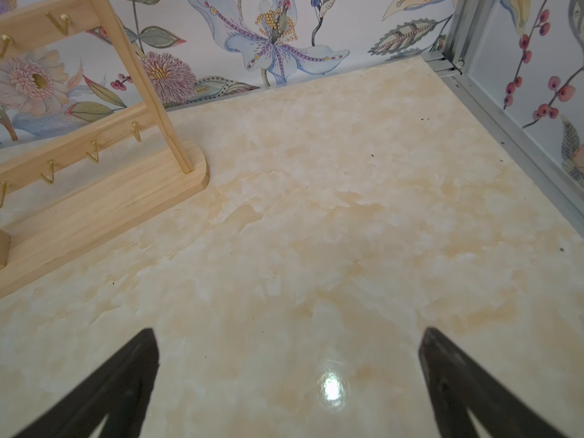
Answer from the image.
Only counting the approach direction, the pale wooden jewelry display stand at column 20, row 251 is forward of the fingertip plane by 16.3 centimeters.
The gold hook at column 4, row 183 lies at roughly 23.5 centimeters from the camera.
The off-center distance of the pale wooden jewelry display stand at column 20, row 251 from the gripper centerline is 28.4 centimeters to the left.
Measured left/right from the fingertips, the gold hook at column 4, row 183 sits 25.0 centimeters to the left.
